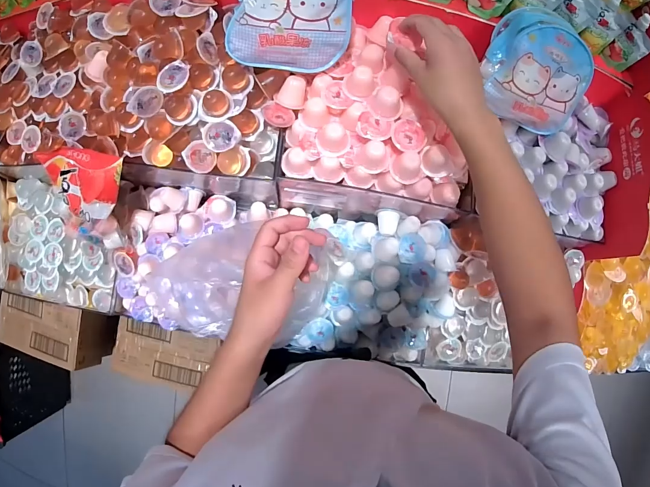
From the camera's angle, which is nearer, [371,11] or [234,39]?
[234,39]

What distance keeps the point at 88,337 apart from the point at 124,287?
42.0cm

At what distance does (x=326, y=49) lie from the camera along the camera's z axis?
42.8 centimetres

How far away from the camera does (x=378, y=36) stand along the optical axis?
18.53 inches

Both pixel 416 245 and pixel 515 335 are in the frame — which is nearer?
pixel 515 335

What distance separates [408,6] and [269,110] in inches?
9.97

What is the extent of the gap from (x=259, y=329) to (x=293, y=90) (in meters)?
0.314

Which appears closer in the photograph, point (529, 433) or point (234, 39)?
point (529, 433)

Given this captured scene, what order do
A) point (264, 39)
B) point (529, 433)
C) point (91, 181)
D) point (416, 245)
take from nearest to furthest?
point (529, 433)
point (264, 39)
point (91, 181)
point (416, 245)

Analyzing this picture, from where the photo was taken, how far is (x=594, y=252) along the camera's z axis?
0.578m

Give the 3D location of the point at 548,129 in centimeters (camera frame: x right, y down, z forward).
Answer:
(36.6, -18.3, 50.2)

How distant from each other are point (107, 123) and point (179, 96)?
13.0 centimetres

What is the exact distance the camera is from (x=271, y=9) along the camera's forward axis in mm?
375

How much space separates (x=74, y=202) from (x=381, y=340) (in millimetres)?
576

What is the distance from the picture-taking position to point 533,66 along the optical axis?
39.8cm

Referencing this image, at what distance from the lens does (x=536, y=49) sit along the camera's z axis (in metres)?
0.378

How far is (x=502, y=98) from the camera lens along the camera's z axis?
1.464ft

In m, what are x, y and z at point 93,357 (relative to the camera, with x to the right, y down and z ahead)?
(-0.691, 0.349, 0.919)

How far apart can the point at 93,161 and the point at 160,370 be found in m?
0.748

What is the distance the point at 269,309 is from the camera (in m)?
0.357

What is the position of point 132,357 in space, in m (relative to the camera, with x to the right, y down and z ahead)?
(-0.576, 0.349, 0.973)

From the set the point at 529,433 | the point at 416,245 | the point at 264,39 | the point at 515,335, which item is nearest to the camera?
the point at 529,433

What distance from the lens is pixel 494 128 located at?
35.4 cm
